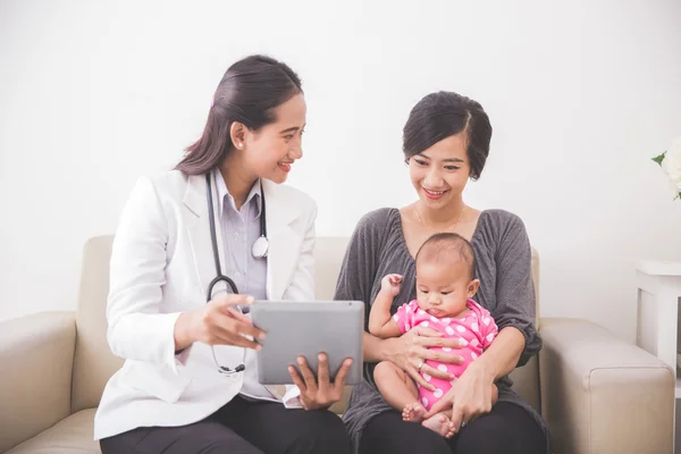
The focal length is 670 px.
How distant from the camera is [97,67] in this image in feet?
8.13

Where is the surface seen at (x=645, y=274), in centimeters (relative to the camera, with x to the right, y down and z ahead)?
(97, 15, 213)

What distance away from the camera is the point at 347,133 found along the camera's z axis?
241 centimetres

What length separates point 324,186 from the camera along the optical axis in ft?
7.95

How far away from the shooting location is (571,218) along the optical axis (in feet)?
7.77

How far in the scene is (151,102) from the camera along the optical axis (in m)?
2.46

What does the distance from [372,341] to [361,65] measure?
1107 millimetres

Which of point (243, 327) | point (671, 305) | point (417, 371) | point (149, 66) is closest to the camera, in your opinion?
point (243, 327)

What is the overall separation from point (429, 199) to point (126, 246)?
0.79 m

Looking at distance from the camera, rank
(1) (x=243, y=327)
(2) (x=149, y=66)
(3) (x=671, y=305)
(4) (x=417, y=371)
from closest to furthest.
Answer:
(1) (x=243, y=327)
(4) (x=417, y=371)
(3) (x=671, y=305)
(2) (x=149, y=66)

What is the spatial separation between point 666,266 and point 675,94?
2.35 ft

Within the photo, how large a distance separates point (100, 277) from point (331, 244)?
74 cm

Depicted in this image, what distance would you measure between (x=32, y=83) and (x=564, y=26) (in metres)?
1.95

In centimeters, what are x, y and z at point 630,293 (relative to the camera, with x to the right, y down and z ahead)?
(103, 24, 238)

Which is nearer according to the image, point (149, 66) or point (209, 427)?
point (209, 427)

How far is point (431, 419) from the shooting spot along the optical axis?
1.51m

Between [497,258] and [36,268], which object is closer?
[497,258]

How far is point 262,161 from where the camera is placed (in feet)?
5.22

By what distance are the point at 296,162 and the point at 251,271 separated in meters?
0.88

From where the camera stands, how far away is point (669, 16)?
2.33 meters

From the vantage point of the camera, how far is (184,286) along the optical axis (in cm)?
150

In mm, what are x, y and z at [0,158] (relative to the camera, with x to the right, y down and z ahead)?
(-1270, -256, 2500)

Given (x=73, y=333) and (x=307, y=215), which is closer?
(x=307, y=215)
